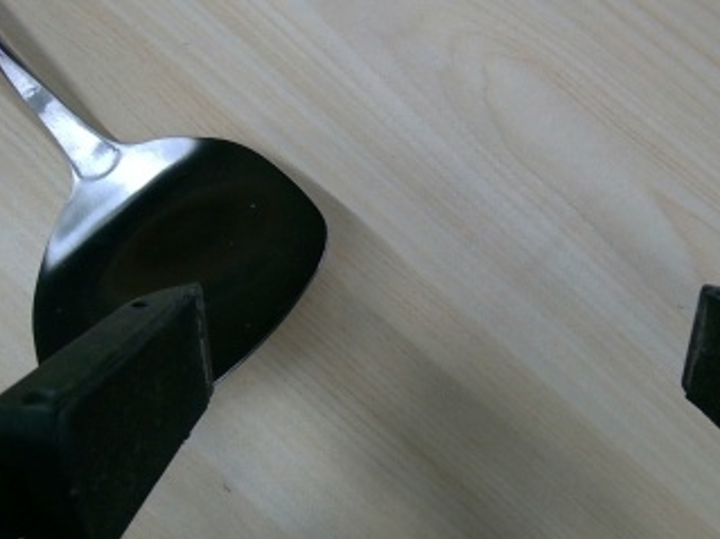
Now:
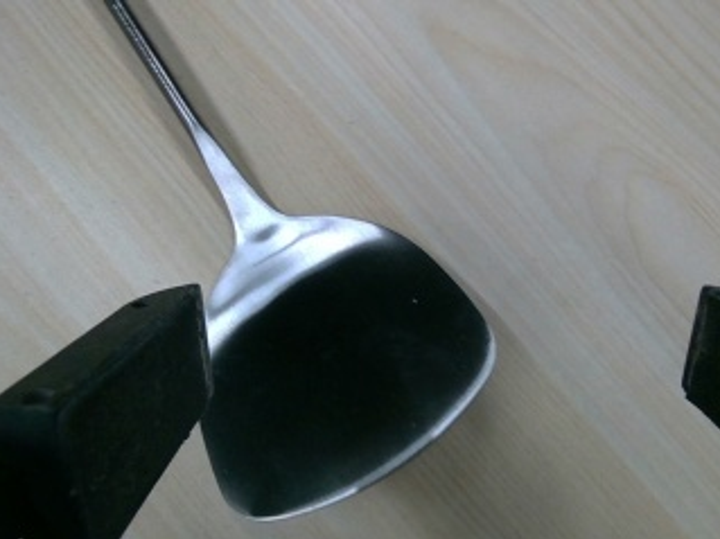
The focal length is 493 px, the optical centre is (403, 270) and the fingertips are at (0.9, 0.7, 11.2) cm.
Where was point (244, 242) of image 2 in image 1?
[82, 176]
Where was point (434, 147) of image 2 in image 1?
[275, 55]
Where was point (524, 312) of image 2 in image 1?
[386, 210]
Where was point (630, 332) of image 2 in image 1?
[502, 217]
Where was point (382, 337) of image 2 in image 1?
[222, 247]
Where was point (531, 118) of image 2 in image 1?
[375, 13]
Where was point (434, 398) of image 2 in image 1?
[276, 295]
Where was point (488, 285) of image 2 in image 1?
[344, 187]
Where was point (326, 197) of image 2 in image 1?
[165, 120]
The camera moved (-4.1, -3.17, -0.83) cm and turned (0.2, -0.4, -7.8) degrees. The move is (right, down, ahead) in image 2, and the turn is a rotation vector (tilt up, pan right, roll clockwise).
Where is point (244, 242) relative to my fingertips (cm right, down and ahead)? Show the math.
In image 1: (82, 176)
Lens distortion: small
With the camera's turn undone = (82, 176) rotated by (-0.2, 0.4, 7.8) degrees = (103, 136)
Disparity in x = 103 - 244 = -141 px
Pixels from centre = 103 - 403 = -300 px
Depth = (focal length * move right - pixels from centre * move ahead) / disparity = (493 * (-4.1) - (-300) * (-0.83)) / (-141) = (-2021.3 - 249) / (-141) = -2270.3 / (-141) = 16.1 cm
Right of the camera = (x - centre x) * depth / focal length = (244 - 403) * 16.1 / 493 = -5.2 cm
Down from the camera = (y - centre y) * depth / focal length = (242 - 270) * 16.1 / 493 = -0.9 cm
From the fingertips = (right, down, depth) - fingertips = (-5.2, -0.9, 16.1) - (0.9, 0.7, 11.2) = (-6.1, -1.6, 4.9) cm
Between the fingers? no
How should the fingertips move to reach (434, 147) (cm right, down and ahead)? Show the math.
In image 1: (275, 55)
Lens distortion: small
With the camera's turn undone = (275, 55) rotated by (-0.2, 0.4, 7.8) degrees = (309, 42)
Disparity in x = 309 - 434 = -125 px
Pixels from centre = 309 - 403 = -94 px
Depth = (focal length * move right - pixels from centre * move ahead) / disparity = (493 * (-4.1) - (-94) * (-0.83)) / (-125) = (-2021.3 - 78.02) / (-125) = -2099.32 / (-125) = 16.8 cm
Right of the camera = (x - centre x) * depth / focal length = (434 - 403) * 16.8 / 493 = 1.1 cm
Down from the camera = (y - centre y) * depth / focal length = (147 - 270) * 16.8 / 493 = -4.2 cm
From the fingertips = (right, down, depth) - fingertips = (1.1, -4.2, 16.8) - (0.9, 0.7, 11.2) = (0.2, -4.9, 5.6) cm
Between the fingers? no
